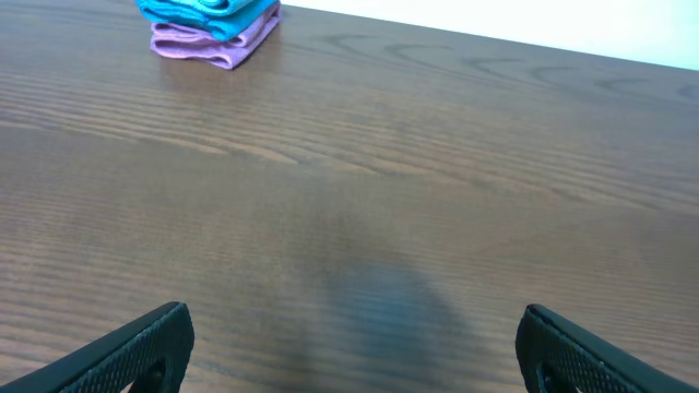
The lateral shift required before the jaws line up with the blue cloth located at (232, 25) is 5 in to the left.
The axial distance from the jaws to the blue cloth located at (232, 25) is 14 in.
